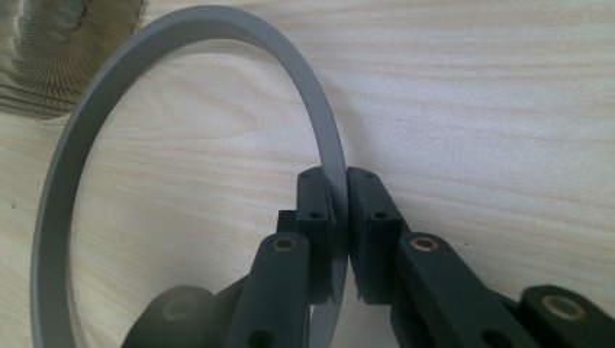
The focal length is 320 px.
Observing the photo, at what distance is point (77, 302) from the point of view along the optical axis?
0.194 meters

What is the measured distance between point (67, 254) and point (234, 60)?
0.168 metres

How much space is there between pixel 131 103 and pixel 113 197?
0.059 m

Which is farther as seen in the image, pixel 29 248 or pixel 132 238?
pixel 29 248

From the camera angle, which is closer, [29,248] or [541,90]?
[541,90]

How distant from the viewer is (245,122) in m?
0.156

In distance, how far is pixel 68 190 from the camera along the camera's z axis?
0.204 m

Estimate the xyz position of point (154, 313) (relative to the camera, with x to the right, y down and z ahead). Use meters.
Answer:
(-0.026, 0.024, 0.054)

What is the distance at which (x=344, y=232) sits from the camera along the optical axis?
0.304 ft

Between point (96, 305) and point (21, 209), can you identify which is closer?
point (96, 305)

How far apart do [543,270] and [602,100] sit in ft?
0.185

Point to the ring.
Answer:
[182,50]

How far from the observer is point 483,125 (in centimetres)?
11.1

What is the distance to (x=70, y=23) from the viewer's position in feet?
0.616

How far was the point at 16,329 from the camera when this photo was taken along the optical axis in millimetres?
217

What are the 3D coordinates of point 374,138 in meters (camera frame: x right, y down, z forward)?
(0.027, -0.014, 0.127)

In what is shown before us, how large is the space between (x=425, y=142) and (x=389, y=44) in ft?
0.145

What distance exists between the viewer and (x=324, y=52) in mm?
141
